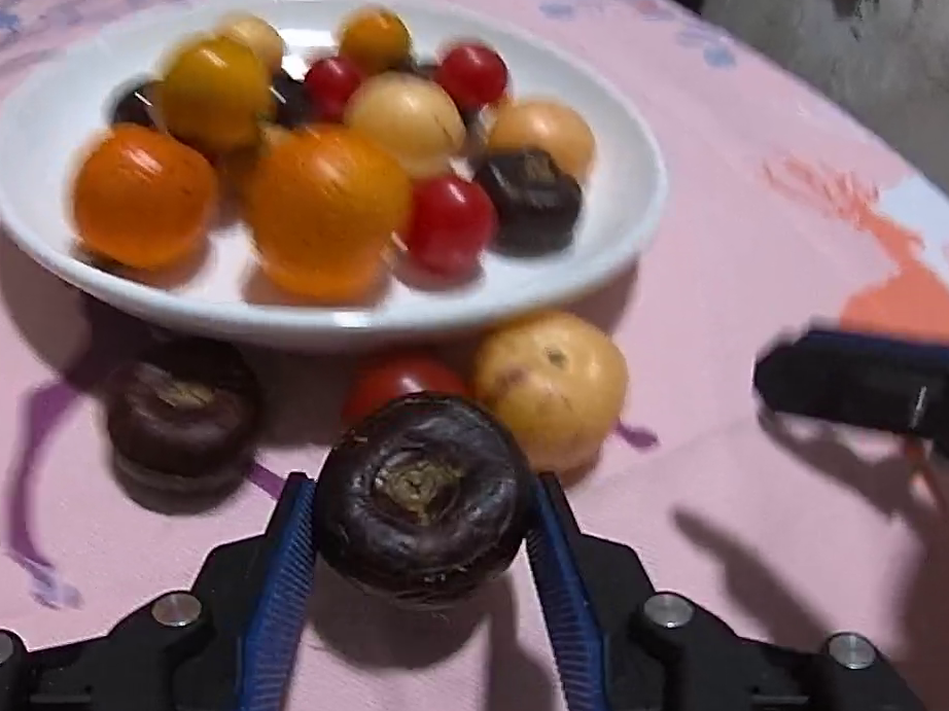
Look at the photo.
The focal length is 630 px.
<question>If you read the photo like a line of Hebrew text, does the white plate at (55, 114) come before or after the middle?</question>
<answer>after</answer>
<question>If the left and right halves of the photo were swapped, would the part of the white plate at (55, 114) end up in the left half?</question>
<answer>no</answer>
